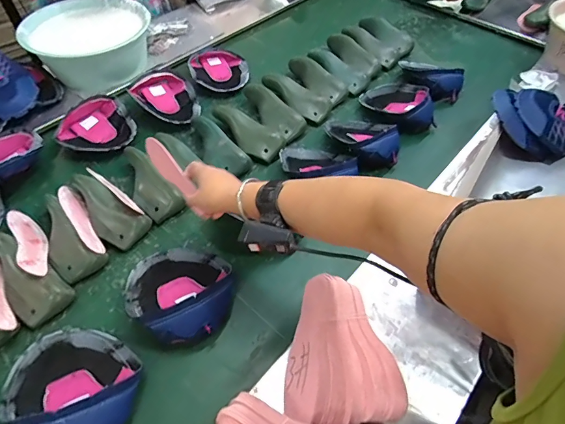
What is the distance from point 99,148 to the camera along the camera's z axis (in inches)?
35.22

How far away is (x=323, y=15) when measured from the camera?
1400 mm

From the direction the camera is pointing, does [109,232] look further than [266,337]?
Yes

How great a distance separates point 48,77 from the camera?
106.4 centimetres

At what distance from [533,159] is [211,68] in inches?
33.09

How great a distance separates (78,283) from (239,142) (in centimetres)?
42.2

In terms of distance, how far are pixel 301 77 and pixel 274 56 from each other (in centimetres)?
21.3

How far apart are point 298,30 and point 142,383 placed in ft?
3.788

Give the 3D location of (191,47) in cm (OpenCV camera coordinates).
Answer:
(-28.3, -51.1, 121.2)

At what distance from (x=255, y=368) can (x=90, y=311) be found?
0.298m

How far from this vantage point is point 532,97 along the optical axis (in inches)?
33.38

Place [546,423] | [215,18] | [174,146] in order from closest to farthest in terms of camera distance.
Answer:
[546,423] → [174,146] → [215,18]

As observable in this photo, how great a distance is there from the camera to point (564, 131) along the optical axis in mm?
831

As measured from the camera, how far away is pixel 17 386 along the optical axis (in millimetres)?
582

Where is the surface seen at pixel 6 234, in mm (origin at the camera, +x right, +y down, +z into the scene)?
(-489, 36, 741)

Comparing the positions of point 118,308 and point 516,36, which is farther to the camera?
point 516,36

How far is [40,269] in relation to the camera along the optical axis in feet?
2.252

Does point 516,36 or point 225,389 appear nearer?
point 225,389

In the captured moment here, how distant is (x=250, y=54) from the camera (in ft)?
4.142

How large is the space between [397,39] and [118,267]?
1.067 meters

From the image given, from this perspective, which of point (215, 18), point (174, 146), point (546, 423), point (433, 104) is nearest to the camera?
point (546, 423)

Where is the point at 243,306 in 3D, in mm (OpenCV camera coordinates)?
(-64, 159, 693)

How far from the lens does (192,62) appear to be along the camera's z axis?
1.055 meters
